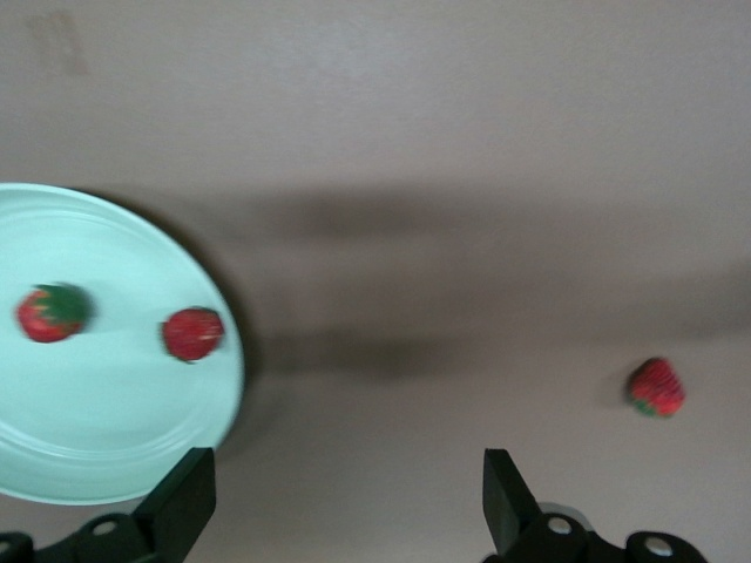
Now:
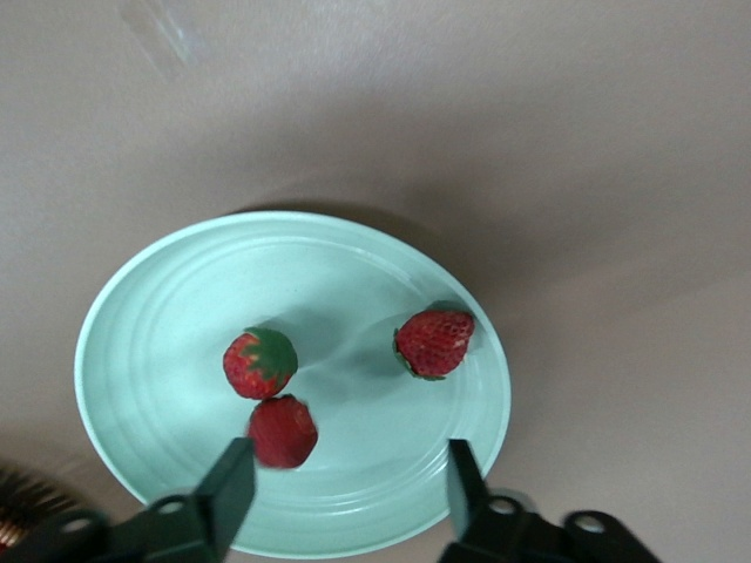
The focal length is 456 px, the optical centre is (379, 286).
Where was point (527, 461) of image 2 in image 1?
[257, 462]
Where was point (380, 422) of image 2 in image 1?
[140, 392]
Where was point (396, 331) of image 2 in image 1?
[170, 319]
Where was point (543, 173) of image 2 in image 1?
[310, 239]
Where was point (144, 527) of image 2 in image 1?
on the gripper
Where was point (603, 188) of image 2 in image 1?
[349, 264]
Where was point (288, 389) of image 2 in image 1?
[69, 342]
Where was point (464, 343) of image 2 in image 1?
[210, 339]
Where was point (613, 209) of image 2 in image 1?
[353, 281]
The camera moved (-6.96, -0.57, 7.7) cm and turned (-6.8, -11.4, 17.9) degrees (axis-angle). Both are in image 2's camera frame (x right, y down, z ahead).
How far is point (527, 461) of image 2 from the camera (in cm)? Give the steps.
Same point in image 1: (257, 462)
Lens distortion: small
With the camera's turn undone = (257, 462) rotated by (6.8, 11.4, -17.9) degrees = (400, 413)
Shift in x = 400 − 527 = -127 px
Pixels from centre = 400 − 379 = 21 px
Depth = (focal length × move right − pixels from centre × move ahead) / shift = (456 × (-6.96) − 21 × 7.7) / (-127) = (-3173.76 − 161.7) / (-127) = -3335.46 / (-127) = 26.3 cm
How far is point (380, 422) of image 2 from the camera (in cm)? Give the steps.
Same point in image 1: (140, 392)
Lens distortion: small
With the camera's turn undone = (140, 392) rotated by (6.8, 11.4, -17.9) degrees = (280, 380)
Shift in x = 280 − 380 = -100 px
Pixels from centre = 280 − 379 = -99 px
Depth = (focal length × move right − pixels from centre × move ahead) / shift = (456 × (-6.96) − (-99) × 7.7) / (-100) = (-3173.76 − (-762.3)) / (-100) = -2411.46 / (-100) = 24.1 cm
